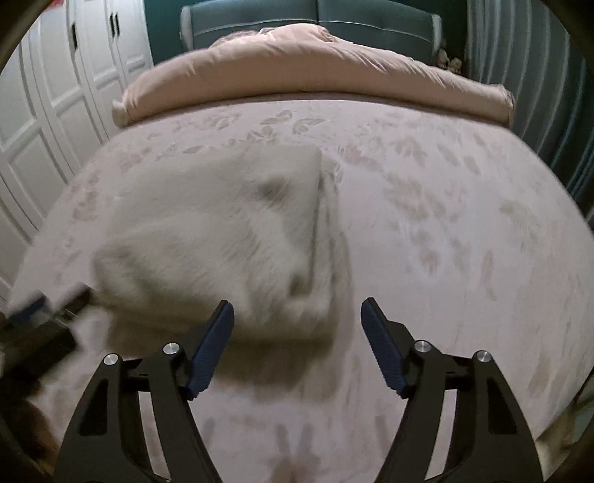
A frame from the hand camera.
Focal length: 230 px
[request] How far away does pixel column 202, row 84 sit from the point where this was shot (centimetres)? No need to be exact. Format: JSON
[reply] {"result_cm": 57}
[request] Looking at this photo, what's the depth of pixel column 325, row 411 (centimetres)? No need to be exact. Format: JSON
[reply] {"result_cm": 14}
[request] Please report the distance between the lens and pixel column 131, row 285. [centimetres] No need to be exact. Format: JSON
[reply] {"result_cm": 16}
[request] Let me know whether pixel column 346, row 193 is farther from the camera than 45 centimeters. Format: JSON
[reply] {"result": false}
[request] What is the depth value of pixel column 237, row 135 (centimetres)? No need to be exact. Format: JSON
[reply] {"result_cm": 44}
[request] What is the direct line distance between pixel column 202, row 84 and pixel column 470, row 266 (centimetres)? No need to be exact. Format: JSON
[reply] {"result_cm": 83}
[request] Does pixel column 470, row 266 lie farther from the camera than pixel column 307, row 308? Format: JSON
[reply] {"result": true}
